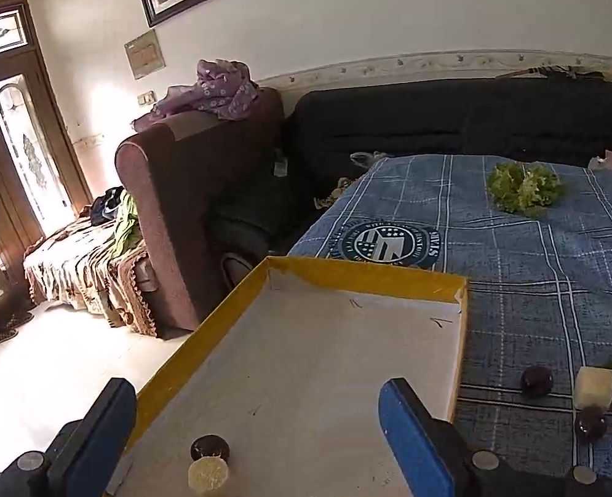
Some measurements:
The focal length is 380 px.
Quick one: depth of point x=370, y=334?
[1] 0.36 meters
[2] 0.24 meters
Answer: 1
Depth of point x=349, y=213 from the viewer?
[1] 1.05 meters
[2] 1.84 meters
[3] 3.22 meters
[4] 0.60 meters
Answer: 4
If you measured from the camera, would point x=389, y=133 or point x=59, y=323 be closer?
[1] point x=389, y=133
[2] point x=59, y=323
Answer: 1
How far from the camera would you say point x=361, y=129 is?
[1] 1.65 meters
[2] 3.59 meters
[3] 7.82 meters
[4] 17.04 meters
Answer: 1
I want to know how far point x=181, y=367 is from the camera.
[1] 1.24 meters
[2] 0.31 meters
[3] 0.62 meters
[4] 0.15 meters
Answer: 2
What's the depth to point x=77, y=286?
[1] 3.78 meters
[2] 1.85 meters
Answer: 2
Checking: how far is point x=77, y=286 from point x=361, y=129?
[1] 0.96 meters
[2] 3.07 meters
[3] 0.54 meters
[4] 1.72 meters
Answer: 4
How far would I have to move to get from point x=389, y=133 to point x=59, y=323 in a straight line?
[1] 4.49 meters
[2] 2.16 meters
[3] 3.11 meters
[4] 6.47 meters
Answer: 2
